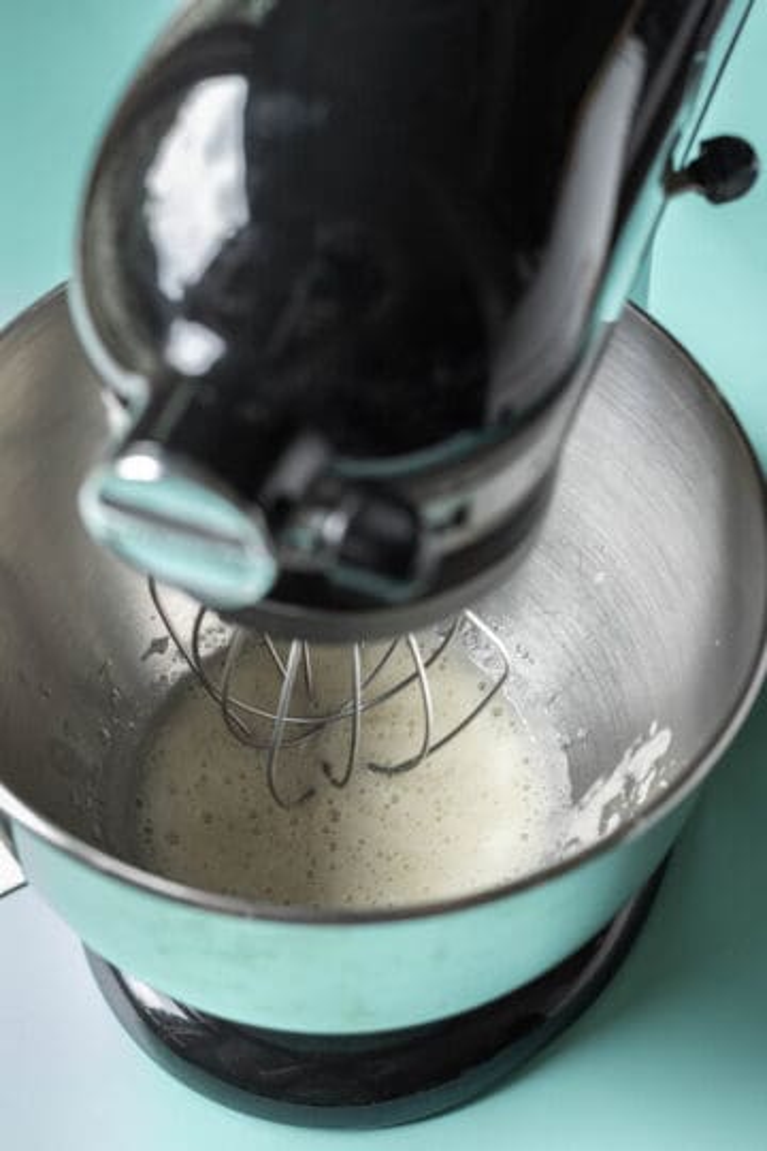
Out of the wire whisk attachment seen at (x=333, y=691) and the black knob seen at (x=719, y=171), the one further from the camera is the wire whisk attachment.
The real-world length of the black knob seen at (x=719, y=171) comes to approximately 2.8 cm.
The breadth of the black knob seen at (x=719, y=171) is about 1.9 cm.
